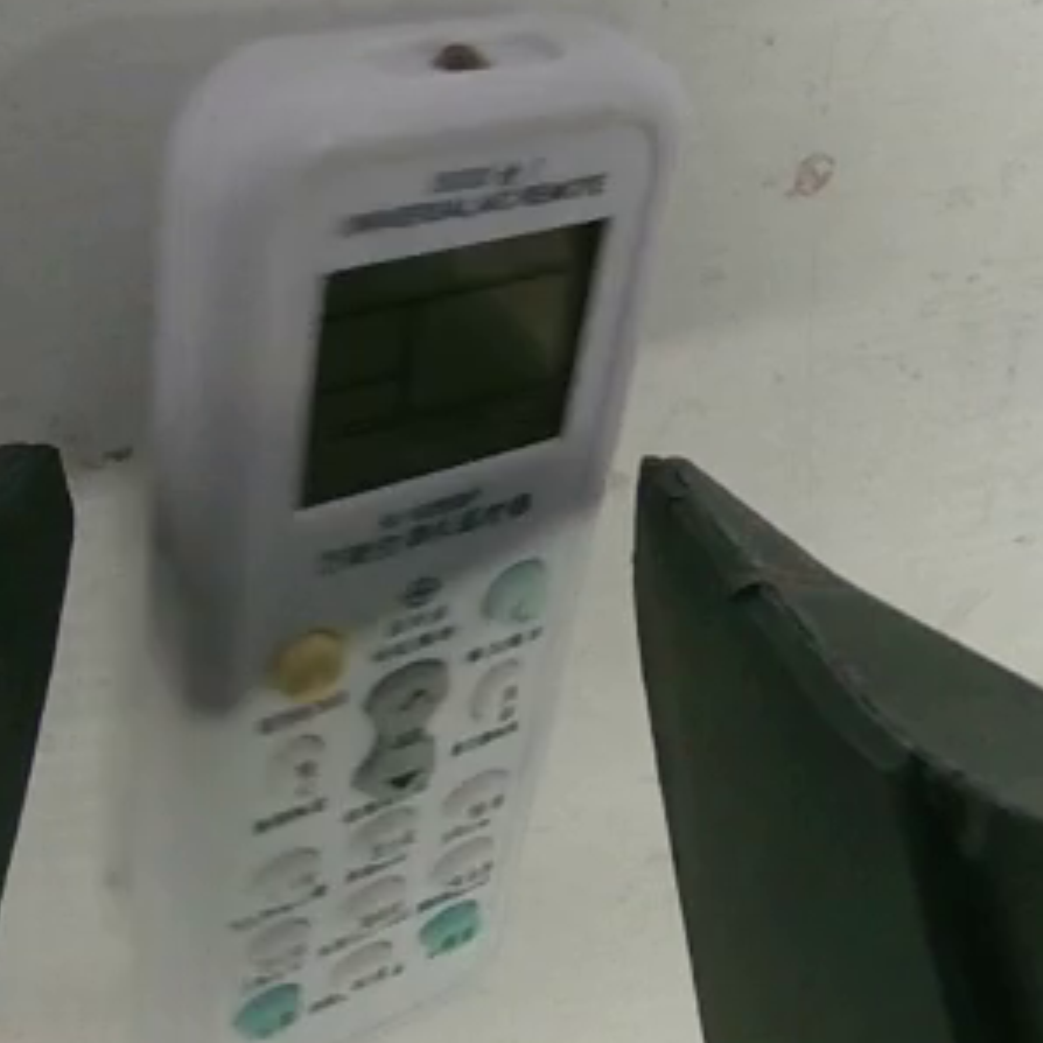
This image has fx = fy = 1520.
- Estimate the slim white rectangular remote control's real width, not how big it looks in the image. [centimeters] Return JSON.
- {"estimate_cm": 5}
